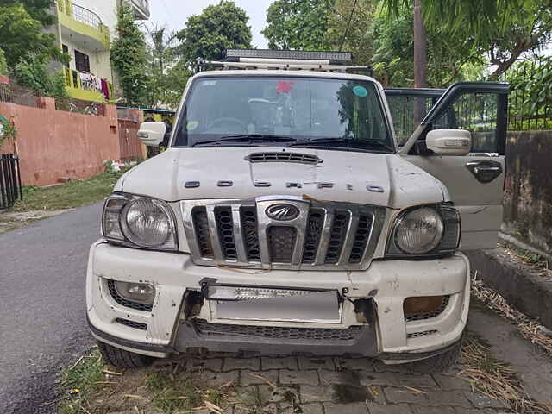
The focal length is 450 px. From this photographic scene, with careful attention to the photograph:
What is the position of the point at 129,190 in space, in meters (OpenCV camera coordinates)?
(-0.74, -0.09, 2.30)

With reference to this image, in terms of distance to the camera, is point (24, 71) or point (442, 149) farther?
point (24, 71)

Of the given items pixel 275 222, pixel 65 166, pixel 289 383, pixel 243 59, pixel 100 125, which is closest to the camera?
pixel 275 222

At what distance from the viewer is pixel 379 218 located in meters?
2.19

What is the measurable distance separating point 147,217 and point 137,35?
2728cm

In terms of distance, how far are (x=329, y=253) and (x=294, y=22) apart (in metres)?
29.2

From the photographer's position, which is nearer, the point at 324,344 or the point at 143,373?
the point at 324,344

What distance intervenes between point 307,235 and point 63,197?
9864mm

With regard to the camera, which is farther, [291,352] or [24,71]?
[24,71]

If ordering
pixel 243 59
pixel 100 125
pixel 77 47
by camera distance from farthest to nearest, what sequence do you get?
pixel 77 47 > pixel 100 125 > pixel 243 59

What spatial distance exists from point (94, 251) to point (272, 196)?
3.13 feet

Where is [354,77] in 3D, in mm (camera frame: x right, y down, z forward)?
(623, -1025, 3574)

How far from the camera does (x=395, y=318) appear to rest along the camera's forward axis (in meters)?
2.11

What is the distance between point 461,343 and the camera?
7.84 ft

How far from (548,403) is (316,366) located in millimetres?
1279

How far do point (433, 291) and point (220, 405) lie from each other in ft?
3.98

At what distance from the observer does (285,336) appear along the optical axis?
2.13 metres

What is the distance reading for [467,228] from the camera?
11.4 ft

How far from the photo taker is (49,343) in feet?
10.1

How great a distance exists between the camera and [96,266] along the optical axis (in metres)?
2.22

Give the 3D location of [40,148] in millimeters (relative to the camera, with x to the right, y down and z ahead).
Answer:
(-6361, -1570, 12203)

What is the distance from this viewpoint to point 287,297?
2102mm

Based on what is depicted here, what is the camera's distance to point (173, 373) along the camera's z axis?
102 inches
